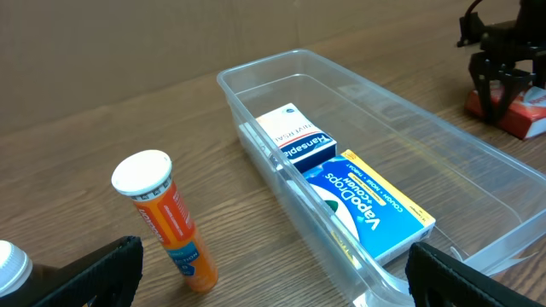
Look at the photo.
The off-center distance of the red box seen at (522, 123) from the gripper centerline is 296 millimetres right.
In the pointing direction, the distance still to close between the jaws and the red box seen at (522, 123) is 240 millimetres.
